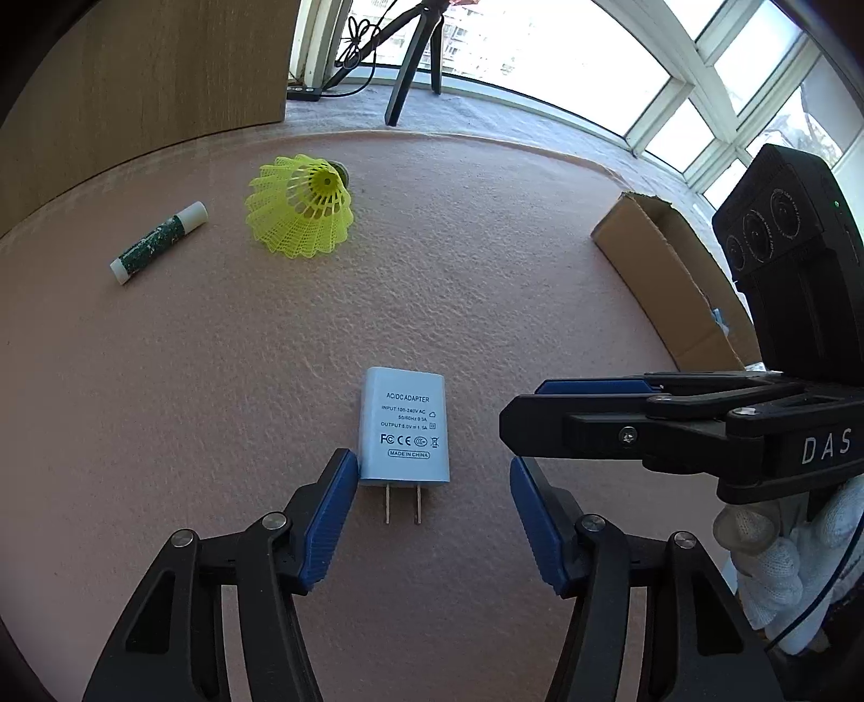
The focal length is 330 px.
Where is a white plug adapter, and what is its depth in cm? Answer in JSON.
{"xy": [404, 427], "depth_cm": 12.6}
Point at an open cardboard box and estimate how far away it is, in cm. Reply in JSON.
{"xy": [665, 270], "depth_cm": 23.4}
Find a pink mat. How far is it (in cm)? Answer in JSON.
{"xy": [459, 270], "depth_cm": 20.6}
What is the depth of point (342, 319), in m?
0.164
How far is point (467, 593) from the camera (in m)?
0.125
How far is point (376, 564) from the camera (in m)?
0.120
